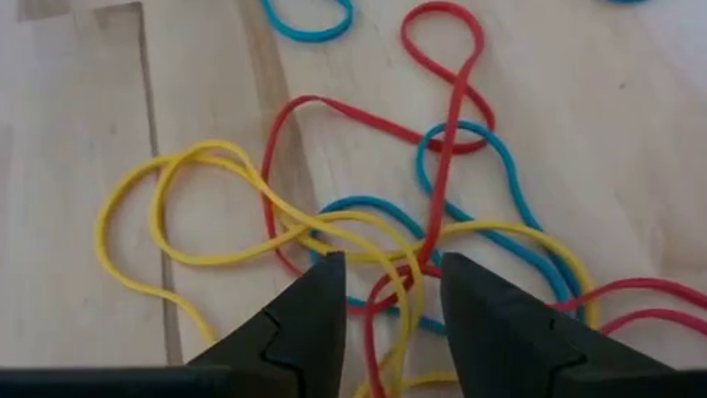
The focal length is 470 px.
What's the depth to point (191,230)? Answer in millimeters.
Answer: around 131 millimeters
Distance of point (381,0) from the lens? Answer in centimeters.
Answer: around 16.9 centimeters
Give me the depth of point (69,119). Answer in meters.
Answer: around 0.145 meters
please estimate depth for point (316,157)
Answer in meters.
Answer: around 0.142 meters
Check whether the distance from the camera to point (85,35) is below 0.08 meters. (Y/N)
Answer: N
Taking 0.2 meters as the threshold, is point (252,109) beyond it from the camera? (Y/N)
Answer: N
